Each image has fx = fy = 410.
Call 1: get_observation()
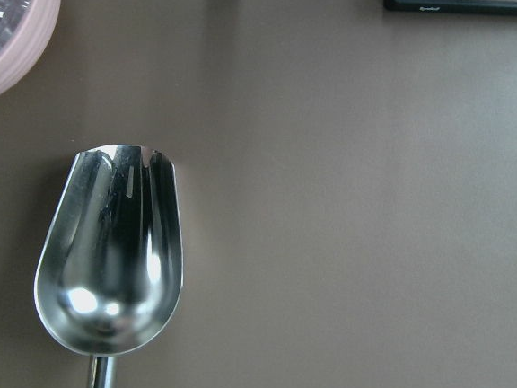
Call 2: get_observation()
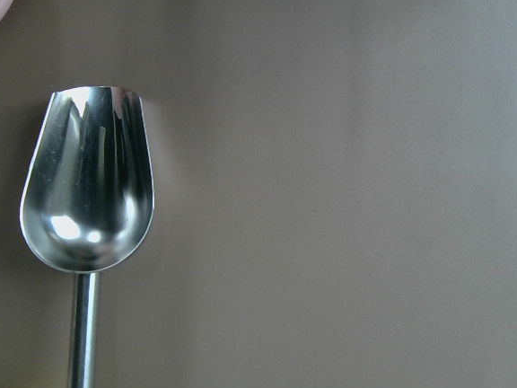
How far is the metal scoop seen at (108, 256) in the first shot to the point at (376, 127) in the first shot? ~0.23m.
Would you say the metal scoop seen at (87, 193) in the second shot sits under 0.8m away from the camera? Yes.
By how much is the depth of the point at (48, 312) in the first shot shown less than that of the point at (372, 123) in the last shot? 0.07m.
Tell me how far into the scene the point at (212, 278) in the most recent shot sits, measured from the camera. ~0.35m.
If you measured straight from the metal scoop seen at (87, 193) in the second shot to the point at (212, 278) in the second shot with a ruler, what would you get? ~0.12m.
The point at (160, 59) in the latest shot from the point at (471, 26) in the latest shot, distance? ~0.26m.
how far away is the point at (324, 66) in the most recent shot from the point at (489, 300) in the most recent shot ~0.24m.
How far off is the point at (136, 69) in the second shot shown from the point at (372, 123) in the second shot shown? ~0.20m.
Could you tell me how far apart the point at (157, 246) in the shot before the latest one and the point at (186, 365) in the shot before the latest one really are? ~0.10m.
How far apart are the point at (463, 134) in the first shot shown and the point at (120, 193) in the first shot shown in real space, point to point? ~0.28m.
